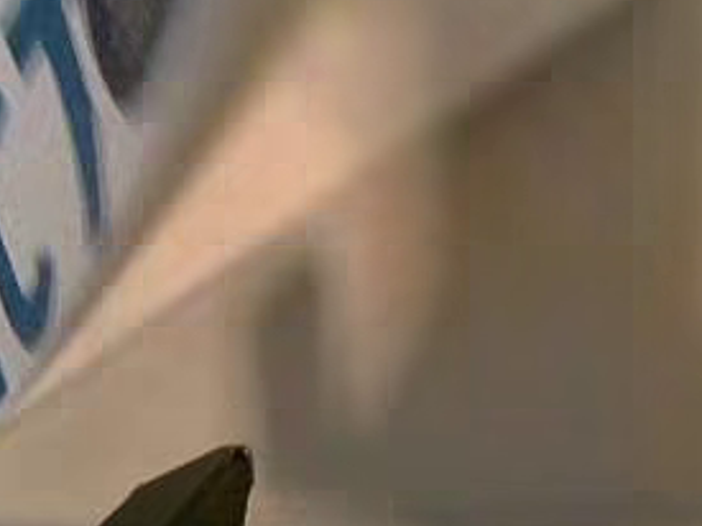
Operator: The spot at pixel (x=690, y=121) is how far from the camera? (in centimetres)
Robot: 12.8 centimetres
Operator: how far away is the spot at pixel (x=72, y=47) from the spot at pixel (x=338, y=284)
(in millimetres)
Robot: 45 millimetres
